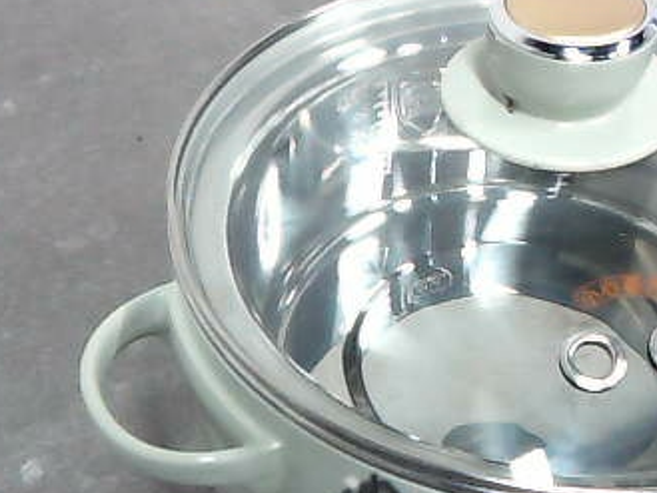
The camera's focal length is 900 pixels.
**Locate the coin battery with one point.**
Coin battery not found.

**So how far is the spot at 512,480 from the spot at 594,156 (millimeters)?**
88 mm.

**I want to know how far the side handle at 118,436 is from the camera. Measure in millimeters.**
243 mm.

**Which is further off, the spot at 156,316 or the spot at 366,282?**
The spot at 366,282.

